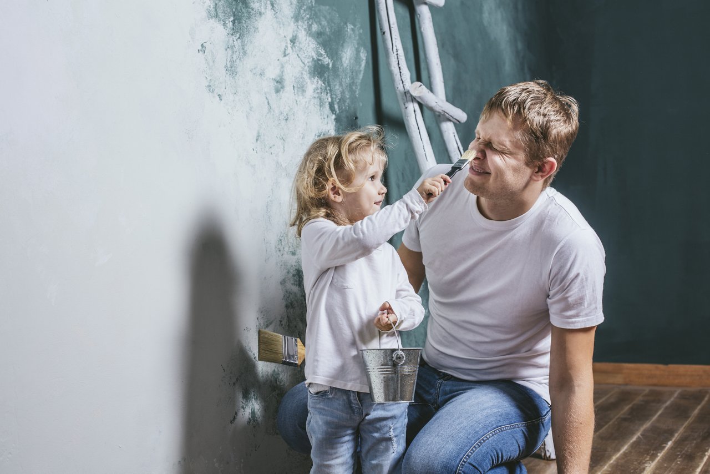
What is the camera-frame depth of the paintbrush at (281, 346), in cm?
154.2
